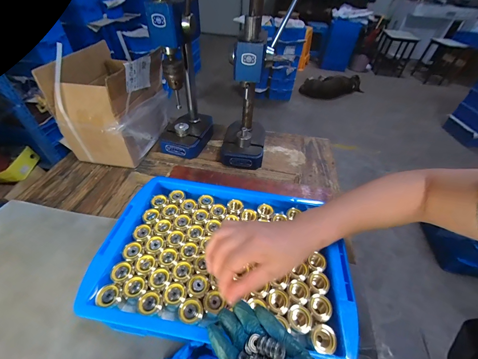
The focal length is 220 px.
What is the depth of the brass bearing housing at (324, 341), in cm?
27.4
